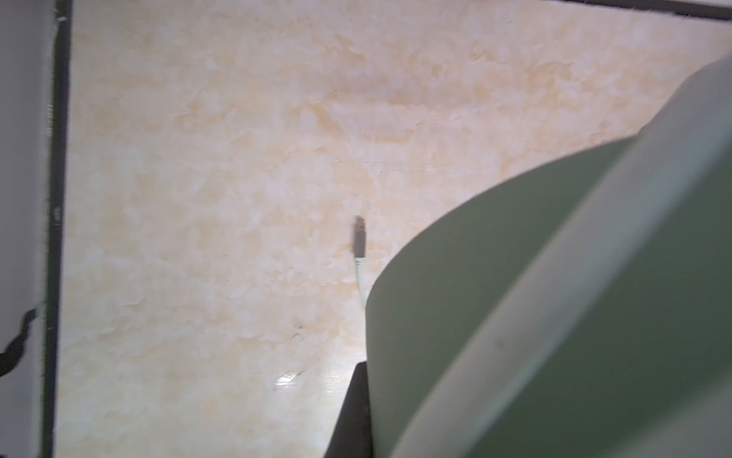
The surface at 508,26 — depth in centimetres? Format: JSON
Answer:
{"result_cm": 40.2}
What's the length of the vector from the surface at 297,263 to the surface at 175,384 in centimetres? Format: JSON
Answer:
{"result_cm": 20.9}
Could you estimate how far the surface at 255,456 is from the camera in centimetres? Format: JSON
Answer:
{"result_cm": 38.7}
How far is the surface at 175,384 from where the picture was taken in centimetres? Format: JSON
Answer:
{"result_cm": 37.7}
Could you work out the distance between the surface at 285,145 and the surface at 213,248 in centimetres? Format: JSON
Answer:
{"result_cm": 15.7}
